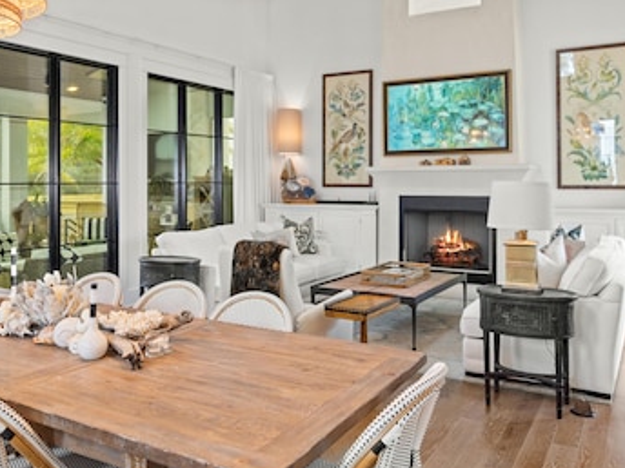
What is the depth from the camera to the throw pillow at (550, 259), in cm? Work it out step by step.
Edges: (551, 239), (555, 288)
Actual size parallel to the image plane ~ 32.3 cm
Size in the image = sqrt((555 - 551)**2 + (288 - 239)**2) = 49 px
Focal length ~ 610 px
Depth = focal length * actual size / size in the image = 610 * 32.3 / 49 = 402.1 cm
